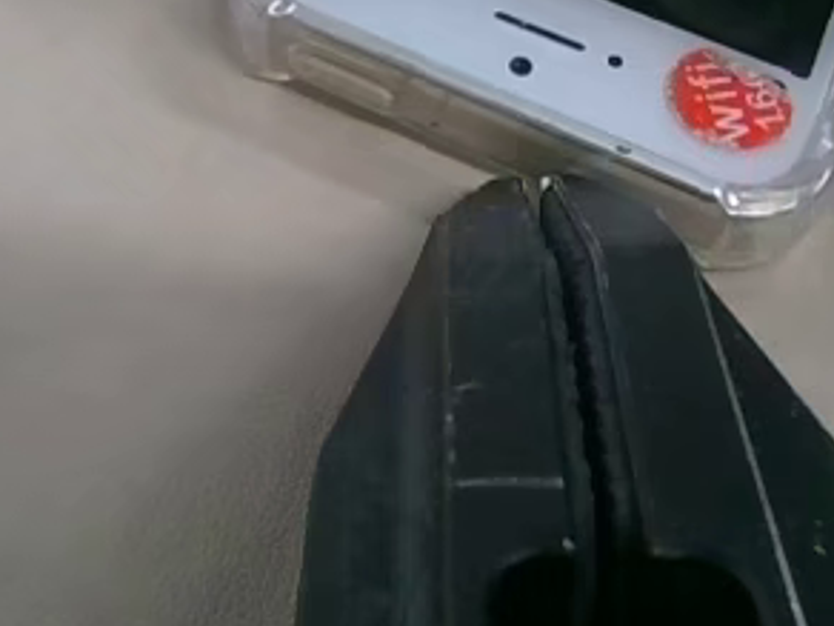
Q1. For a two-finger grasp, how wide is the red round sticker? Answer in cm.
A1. 1.2 centimetres

